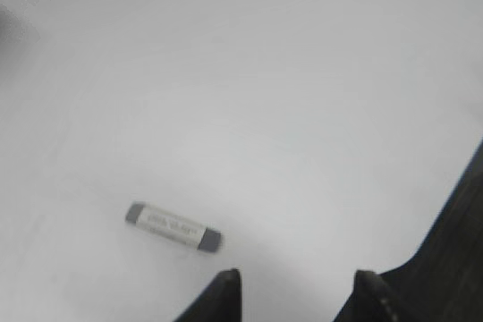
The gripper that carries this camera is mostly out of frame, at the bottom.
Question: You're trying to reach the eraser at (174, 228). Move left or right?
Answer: Left

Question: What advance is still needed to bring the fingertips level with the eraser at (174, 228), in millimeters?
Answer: 167 millimeters

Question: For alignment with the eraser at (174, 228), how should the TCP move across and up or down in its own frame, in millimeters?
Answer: Left by 79 millimeters and down by 58 millimeters

